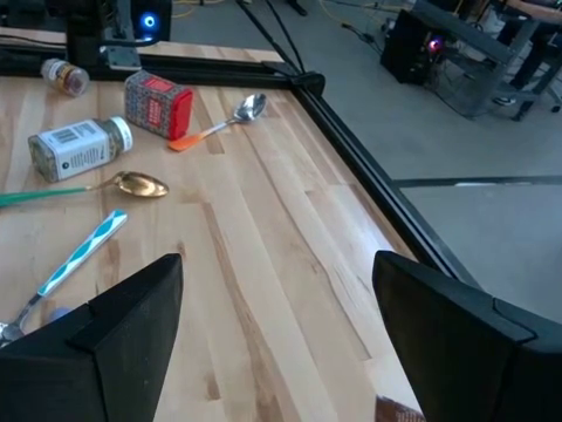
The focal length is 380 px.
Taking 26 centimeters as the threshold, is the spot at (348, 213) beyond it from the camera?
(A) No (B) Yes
(B)
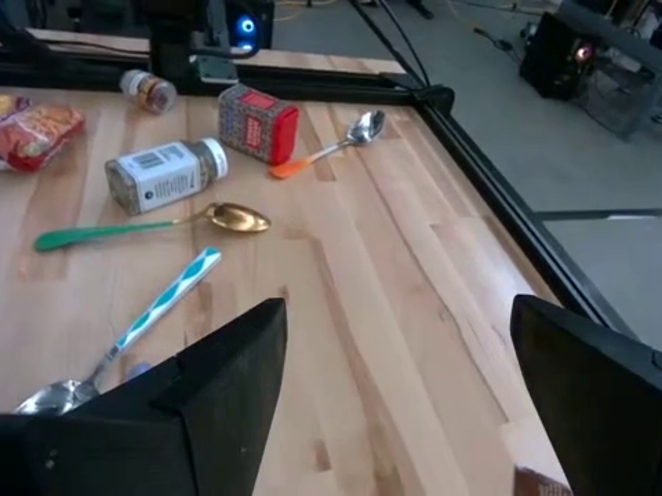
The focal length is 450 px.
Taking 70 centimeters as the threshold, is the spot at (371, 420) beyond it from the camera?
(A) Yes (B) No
(B)
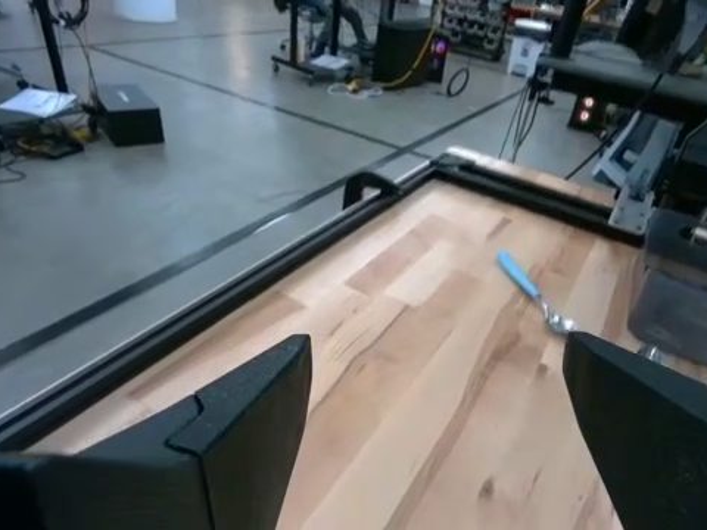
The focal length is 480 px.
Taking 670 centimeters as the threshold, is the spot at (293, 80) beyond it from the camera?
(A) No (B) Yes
(A)
